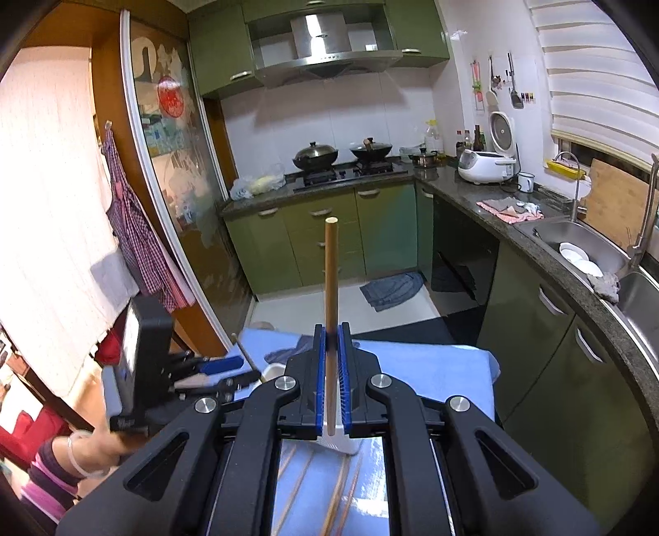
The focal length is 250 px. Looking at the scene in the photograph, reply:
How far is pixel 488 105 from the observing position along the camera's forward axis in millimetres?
1103

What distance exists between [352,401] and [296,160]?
1.75m

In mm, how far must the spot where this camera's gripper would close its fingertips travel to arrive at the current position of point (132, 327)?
179

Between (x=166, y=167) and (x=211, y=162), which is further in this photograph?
(x=211, y=162)

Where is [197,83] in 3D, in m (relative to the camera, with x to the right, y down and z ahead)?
(-0.884, -1.286, 1.199)

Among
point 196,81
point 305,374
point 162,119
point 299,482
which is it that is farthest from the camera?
point 196,81

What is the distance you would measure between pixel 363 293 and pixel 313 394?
1.83 m

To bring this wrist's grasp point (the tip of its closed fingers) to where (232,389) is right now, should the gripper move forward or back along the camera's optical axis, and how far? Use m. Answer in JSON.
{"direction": "forward", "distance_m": 0.095}

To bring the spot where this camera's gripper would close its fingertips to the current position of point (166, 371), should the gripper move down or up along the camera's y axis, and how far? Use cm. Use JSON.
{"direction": "down", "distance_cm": 4.5}

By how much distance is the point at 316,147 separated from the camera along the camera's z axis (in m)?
1.59

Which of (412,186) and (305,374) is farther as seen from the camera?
(412,186)

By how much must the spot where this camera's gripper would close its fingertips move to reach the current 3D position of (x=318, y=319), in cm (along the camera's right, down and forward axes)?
(-6.6, 28.7, 159.4)

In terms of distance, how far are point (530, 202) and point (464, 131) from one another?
2.804ft

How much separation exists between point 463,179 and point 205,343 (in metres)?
1.86

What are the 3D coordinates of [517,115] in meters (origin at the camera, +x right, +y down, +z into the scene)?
(1.050, -0.864, 0.895)

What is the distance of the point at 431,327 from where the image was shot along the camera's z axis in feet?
4.79

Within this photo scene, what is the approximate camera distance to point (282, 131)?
5.838ft

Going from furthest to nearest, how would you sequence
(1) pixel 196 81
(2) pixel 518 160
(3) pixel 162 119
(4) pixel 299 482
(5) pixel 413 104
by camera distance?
(5) pixel 413 104, (1) pixel 196 81, (2) pixel 518 160, (3) pixel 162 119, (4) pixel 299 482

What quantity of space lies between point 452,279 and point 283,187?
4.179ft

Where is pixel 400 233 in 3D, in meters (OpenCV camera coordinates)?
(0.509, -0.269, 1.712)

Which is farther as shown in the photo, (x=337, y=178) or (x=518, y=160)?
(x=337, y=178)

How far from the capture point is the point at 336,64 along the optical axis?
4.085 feet

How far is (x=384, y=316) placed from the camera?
164.2 cm

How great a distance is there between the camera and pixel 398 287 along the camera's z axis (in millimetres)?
1837

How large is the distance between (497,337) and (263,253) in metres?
1.51

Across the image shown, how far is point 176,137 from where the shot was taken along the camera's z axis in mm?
1088

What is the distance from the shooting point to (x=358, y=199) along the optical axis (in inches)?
61.42
